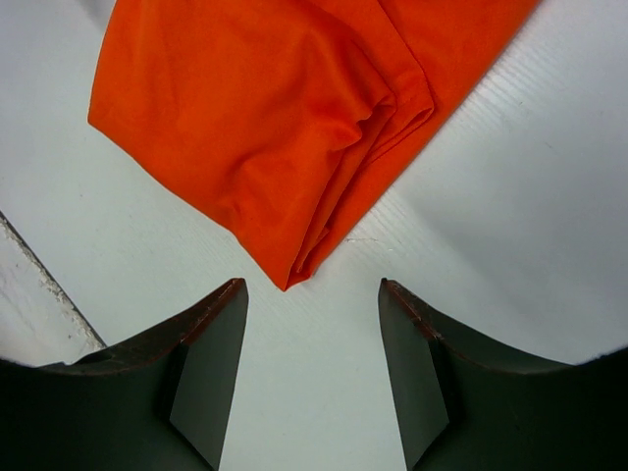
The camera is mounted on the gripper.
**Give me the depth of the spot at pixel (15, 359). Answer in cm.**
50.7 centimetres.

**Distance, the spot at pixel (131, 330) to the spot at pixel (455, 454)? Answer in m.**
0.371 metres.

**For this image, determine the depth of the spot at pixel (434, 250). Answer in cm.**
22.6 centimetres.

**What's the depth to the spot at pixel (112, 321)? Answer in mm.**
388 millimetres.

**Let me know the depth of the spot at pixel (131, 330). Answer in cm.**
37.7 centimetres.

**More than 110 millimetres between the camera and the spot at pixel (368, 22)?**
Yes.

